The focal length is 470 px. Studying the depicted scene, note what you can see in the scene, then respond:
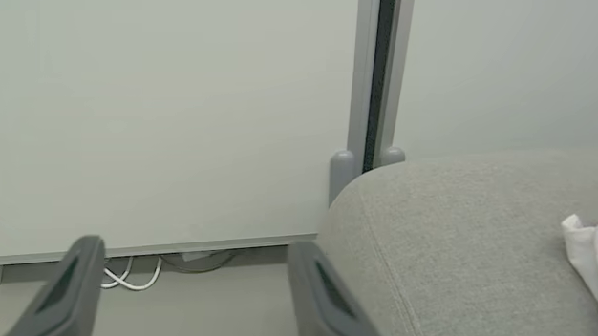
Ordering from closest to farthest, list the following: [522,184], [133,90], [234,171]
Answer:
[522,184] → [133,90] → [234,171]

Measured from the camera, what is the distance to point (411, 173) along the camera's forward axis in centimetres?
49.8

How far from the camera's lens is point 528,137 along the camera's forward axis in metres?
0.840

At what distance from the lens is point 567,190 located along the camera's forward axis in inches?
17.05

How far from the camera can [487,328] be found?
0.300 metres

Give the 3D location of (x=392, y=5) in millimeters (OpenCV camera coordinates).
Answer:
(122, -222, 714)

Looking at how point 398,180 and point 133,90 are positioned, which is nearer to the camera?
point 398,180

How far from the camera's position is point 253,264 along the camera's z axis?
2.949 ft

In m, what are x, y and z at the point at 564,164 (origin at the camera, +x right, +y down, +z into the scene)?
(0.243, -0.001, 0.492)

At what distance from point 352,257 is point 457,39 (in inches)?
17.54

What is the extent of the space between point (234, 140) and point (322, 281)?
670 millimetres

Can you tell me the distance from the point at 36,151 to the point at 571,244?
700 millimetres

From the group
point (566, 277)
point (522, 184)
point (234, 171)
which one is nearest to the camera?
point (566, 277)

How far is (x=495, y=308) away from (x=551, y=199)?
0.148 m

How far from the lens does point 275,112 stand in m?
0.746

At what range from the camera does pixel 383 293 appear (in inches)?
14.27

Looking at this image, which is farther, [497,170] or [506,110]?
[506,110]

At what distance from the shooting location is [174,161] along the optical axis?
2.460 feet

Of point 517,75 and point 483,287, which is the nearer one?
point 483,287

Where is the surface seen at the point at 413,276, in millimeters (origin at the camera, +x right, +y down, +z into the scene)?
(82, 80, 359)

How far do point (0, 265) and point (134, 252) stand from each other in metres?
0.299

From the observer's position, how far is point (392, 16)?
0.720 m

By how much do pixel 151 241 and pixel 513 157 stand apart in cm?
57.4
